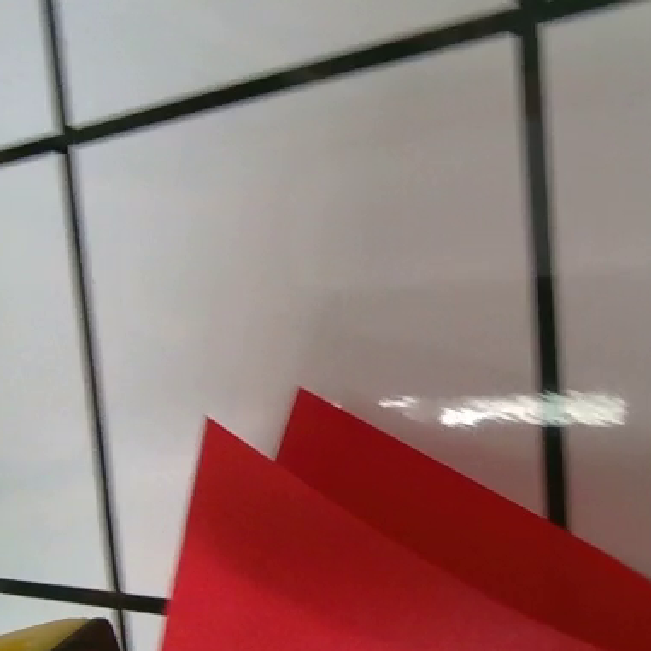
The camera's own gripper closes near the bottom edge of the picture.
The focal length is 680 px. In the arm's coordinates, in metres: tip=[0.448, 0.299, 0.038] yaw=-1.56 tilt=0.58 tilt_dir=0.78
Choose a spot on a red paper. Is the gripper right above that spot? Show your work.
Red paper: pixel (387, 636)
Going straight down, the gripper lands at: (480, 611)
Error right in the image: about -0.017 m
Error up in the image: about -0.007 m
Image right, in the arm's axes = (cos(yaw), sin(yaw)) = (cos(-1.56), sin(-1.56)) = (0.011, -1.000)
Image up, in the arm's axes = (-sin(yaw), cos(yaw)) = (1.000, 0.011)
Move = error right * image right + error up * image up = -0.017 * (0.011, -1.000) + (-0.007) * (1.000, 0.011) = (-0.007, 0.017) m
Target = tip + move = (0.448, 0.299) + (-0.007, 0.017) = (0.441, 0.316) m
Length of the move = sqrt((-0.007)^2 + 0.017^2) = 0.018 m
Lined up (within 0.02 m)? 0.018 < 0.02, so yes
